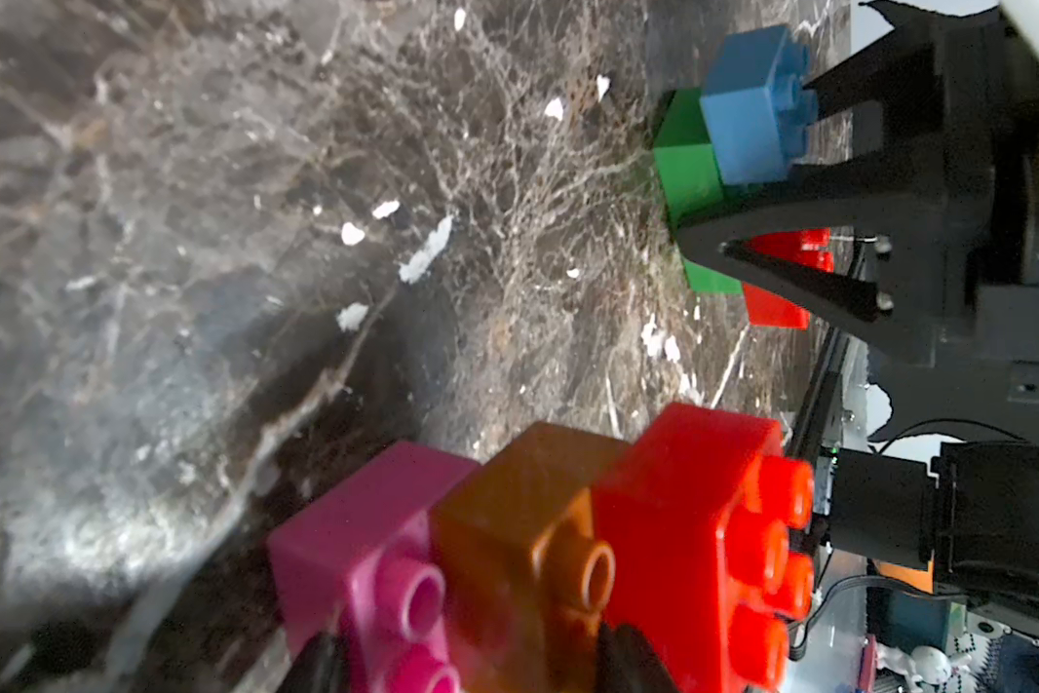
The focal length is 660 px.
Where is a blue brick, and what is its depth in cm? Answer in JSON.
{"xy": [757, 99], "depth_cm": 19.0}
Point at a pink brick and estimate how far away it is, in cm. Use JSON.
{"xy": [354, 571], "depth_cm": 9.1}
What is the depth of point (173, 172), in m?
0.086
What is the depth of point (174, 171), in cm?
8.6
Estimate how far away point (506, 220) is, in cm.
14.9
